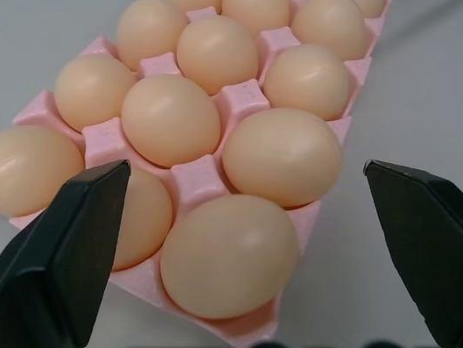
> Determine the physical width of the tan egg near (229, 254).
44 millimetres
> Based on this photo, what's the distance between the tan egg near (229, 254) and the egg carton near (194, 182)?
36 millimetres
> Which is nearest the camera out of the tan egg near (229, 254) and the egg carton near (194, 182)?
the tan egg
